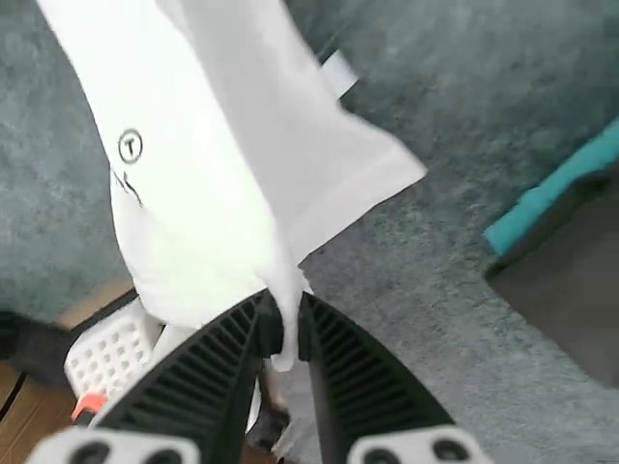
Depth of the surface at column 449, row 165 from the viewer in inches? Answer in a sentence.
It's about 7.5 inches away.
Which is more close to camera, the surface at column 359, row 294 or the surface at column 441, row 449? Tell me briefly.
Should be the surface at column 441, row 449.
Out of the surface at column 470, row 230 and the surface at column 342, row 98, which is closer in? Answer in a sentence.
The surface at column 342, row 98 is nearer the lens.
Which is the closer of the two, the surface at column 44, row 310 or the surface at column 250, row 441? Answer in a sentence.
The surface at column 44, row 310 is nearer.
The surface at column 359, row 294 and the surface at column 449, row 165: distance in inches? Tell me briefly.
approx 3.2 inches
Based on this photo, what's the distance between the surface at column 44, row 310 and the surface at column 250, row 441 in inches? Answer in a sentence.
My estimate is 5.9 inches.
